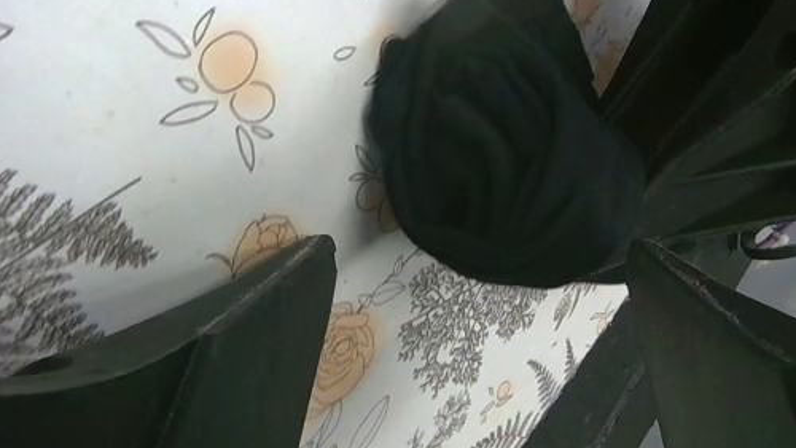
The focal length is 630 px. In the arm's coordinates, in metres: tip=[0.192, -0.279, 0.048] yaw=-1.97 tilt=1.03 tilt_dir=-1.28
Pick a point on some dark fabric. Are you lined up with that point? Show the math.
Dark fabric: pixel (508, 179)
Going straight down, the gripper lands at: (478, 251)
Offset right in the picture ≈ 0.001 m
Offset up in the picture ≈ 0.020 m
Picture right, in the arm's axes = (cos(yaw), sin(yaw)) = (cos(-1.97), sin(-1.97)) = (-0.389, -0.921)
Picture up, in the arm's axes = (-sin(yaw), cos(yaw)) = (0.921, -0.389)
Move = offset right × picture right + offset up × picture up = 0.001 × (-0.389, -0.921) + 0.020 × (0.921, -0.389) = (0.018, -0.009) m
New position = tip + move = (0.192, -0.279) + (0.018, -0.009) = (0.210, -0.288) m
Distance to move = √(0.018² + (-0.009)²) = 0.02012 m
Lined up (within 0.02 m)? 0.02012 ≥ 0.02, so no
